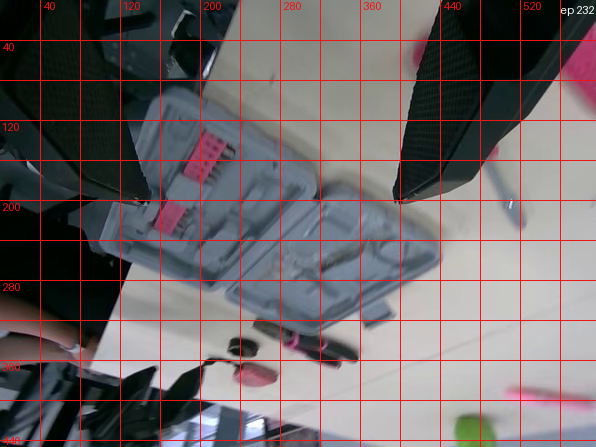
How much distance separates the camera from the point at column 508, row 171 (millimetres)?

255 millimetres

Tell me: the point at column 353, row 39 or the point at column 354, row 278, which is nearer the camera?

the point at column 353, row 39

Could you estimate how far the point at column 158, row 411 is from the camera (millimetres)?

407 millimetres

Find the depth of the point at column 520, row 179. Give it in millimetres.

259 millimetres

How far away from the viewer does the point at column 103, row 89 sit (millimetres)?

80 millimetres

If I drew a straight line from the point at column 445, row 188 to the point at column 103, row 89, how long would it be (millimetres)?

79 millimetres

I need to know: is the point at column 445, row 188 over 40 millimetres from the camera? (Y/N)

Y

